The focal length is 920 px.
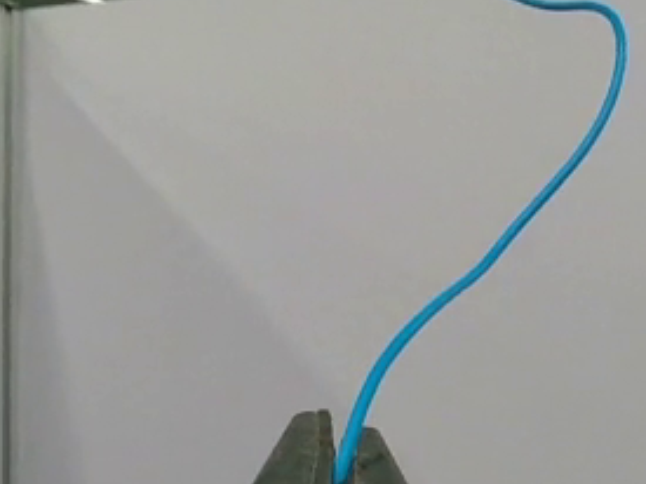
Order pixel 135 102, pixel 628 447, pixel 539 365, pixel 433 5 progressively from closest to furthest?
pixel 628 447 → pixel 539 365 → pixel 433 5 → pixel 135 102

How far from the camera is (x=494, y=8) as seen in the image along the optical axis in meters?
0.706

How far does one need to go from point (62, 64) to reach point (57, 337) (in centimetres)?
26.5

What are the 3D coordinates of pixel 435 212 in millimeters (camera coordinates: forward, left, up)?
(721, -88, 22)

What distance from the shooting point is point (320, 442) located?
13.1 centimetres

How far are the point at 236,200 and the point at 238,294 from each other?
0.269 ft

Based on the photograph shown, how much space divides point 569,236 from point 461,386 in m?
0.140

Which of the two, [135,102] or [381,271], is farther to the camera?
[135,102]

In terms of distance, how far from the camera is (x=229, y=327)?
2.655 feet

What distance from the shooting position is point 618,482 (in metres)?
0.626

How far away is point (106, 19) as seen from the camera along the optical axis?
0.897 meters

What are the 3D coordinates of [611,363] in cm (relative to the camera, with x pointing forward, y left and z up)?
(63.7, -20.4, -8.5)

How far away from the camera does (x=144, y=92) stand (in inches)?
34.28

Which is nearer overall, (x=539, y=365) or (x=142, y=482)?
(x=539, y=365)

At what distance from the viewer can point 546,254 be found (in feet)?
2.195

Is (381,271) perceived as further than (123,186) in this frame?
No

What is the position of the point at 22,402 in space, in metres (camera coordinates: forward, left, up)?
(0.925, 0.303, -0.163)

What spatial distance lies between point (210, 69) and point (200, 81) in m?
0.014

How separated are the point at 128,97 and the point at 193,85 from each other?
0.076 meters

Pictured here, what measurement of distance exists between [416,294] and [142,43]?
1.187 ft

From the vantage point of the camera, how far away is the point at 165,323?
844 millimetres

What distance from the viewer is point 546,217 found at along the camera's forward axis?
2.203 feet

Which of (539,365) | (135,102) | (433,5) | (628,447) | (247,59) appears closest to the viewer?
(628,447)
